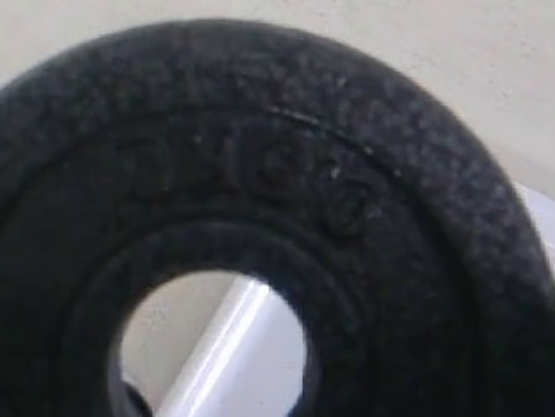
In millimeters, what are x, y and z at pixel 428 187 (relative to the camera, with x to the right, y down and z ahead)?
(17, -2, 100)

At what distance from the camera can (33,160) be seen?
0.094 m

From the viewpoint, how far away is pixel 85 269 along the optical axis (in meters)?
0.098

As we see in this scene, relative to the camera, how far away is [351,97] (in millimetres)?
96

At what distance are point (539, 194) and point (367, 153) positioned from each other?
0.948 feet

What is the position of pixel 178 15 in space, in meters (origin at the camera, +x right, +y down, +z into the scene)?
(-0.050, -0.098, 0.437)

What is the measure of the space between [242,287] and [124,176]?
0.984 feet

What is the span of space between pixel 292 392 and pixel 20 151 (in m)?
0.298

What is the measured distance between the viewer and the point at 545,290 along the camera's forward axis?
10.5 centimetres

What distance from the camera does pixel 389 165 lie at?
0.099 metres

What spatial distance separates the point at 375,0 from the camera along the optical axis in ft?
1.352

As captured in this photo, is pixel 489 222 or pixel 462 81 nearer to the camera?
pixel 489 222

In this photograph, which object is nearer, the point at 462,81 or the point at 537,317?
the point at 537,317

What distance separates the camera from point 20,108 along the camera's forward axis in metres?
0.094

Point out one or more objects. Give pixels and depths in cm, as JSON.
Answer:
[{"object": "black plate", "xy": [369, 247], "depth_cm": 10.1}]

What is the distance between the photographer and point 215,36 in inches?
3.68

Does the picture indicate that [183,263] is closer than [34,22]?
Yes
